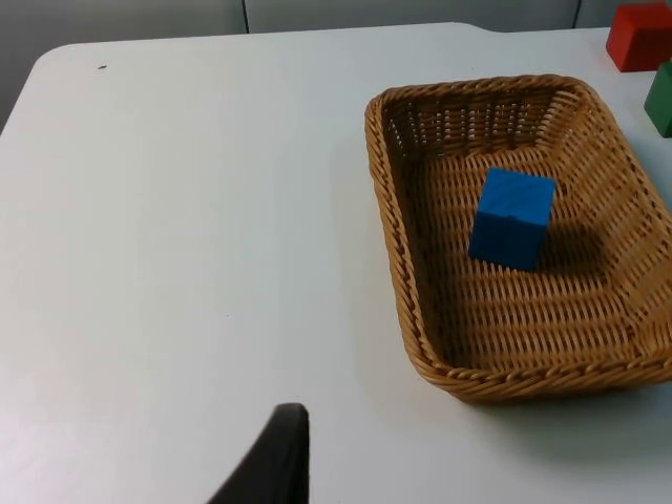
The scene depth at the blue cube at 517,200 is 0.472 m.
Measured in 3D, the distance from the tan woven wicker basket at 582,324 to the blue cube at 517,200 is 0.101 m.
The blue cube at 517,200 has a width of 0.049 m.
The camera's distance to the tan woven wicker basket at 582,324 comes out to 0.465 m.
